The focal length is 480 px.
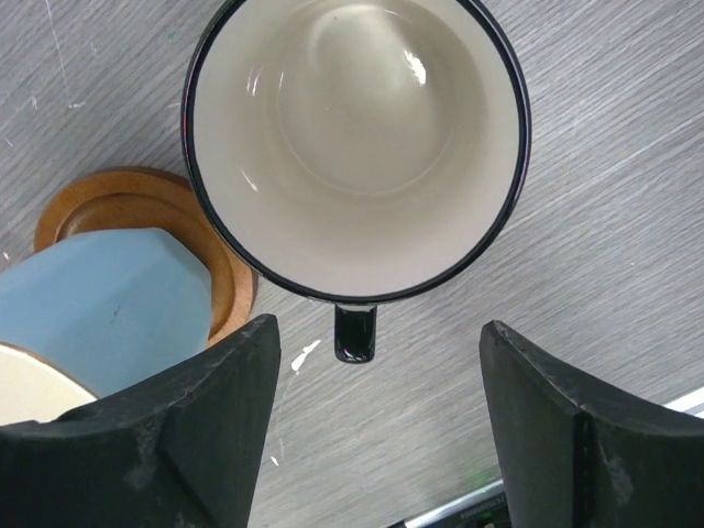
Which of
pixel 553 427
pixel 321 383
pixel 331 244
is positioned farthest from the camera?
pixel 321 383

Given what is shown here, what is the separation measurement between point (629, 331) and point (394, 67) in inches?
7.58

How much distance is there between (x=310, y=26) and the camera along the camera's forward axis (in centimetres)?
19.4

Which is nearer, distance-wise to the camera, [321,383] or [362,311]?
[362,311]

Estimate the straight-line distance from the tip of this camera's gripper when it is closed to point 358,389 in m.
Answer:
0.148

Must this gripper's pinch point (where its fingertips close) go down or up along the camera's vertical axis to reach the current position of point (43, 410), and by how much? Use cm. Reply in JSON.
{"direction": "down", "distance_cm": 2.3}

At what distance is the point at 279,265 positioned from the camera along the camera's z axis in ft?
0.452

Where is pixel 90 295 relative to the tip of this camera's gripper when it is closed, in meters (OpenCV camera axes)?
(-0.096, -0.009, 0.017)

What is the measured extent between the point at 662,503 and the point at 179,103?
0.745 feet

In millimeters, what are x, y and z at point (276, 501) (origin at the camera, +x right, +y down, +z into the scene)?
(-52, 166, 334)

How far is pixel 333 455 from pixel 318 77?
9.12 inches

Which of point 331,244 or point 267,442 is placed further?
point 267,442

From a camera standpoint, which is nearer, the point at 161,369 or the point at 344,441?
the point at 161,369

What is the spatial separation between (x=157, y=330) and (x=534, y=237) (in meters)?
0.177

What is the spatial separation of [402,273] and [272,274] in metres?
0.037

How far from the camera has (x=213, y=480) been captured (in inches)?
3.80

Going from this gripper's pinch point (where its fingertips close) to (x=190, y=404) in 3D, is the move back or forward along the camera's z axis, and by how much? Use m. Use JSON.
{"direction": "back", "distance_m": 0.063}

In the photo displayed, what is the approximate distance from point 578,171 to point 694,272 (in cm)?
9.0

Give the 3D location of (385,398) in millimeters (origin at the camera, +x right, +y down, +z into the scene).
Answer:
(21, 82, 288)

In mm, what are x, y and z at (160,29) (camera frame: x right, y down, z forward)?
(-81, -100, 208)

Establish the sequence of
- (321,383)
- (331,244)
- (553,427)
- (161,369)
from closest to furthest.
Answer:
(553,427), (331,244), (161,369), (321,383)

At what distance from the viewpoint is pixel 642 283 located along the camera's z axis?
24.3 centimetres

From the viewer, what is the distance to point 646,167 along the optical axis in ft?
0.711

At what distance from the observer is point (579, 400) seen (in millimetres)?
78

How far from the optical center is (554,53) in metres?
0.199

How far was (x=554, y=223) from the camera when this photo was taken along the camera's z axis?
0.232m

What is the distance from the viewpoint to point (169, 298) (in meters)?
0.197
